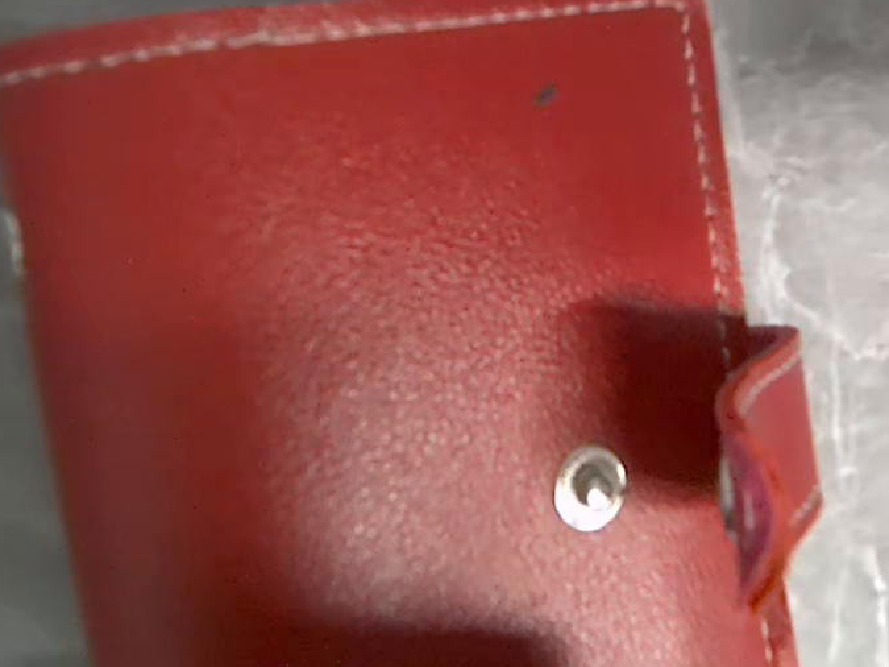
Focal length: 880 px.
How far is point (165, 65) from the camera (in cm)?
7.7
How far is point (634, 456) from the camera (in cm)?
9.7
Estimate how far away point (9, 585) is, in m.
0.089
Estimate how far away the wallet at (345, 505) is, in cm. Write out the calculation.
True span ≈ 7.4 cm
Edges: (73, 556), (809, 419)
Apparent span = √((809 − 73)² + (556 − 419)²) = 749 px
Depth = focal length × true span ÷ apparent span = 880 × 7.4 ÷ 749 = 8.7 cm
